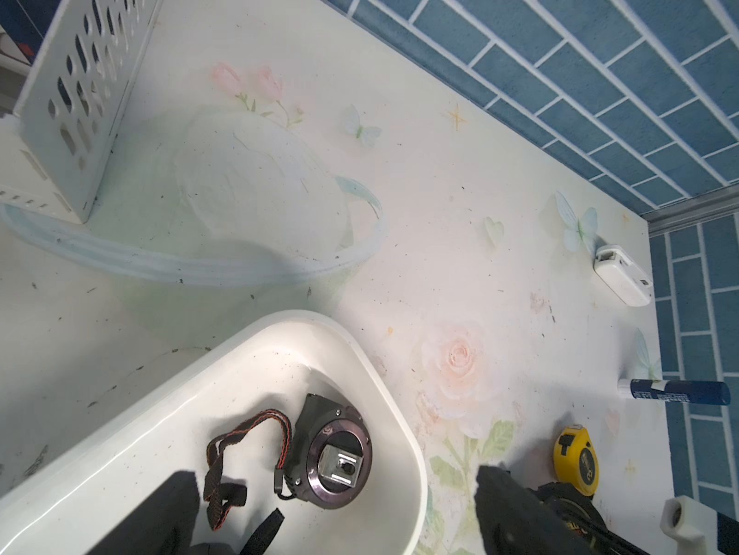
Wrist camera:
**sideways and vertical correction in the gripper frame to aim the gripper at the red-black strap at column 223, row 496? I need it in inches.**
Left: 2.8 in, down: 4.3 in

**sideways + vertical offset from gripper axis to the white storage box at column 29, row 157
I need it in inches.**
Left: 5.5 in, up: 3.1 in

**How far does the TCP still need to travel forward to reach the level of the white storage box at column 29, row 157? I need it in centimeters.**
9.2 cm

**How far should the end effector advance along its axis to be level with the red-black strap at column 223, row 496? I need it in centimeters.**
6.3 cm

